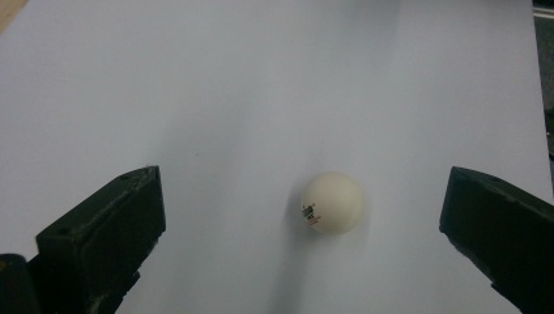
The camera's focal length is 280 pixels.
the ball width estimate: 3.8 cm.
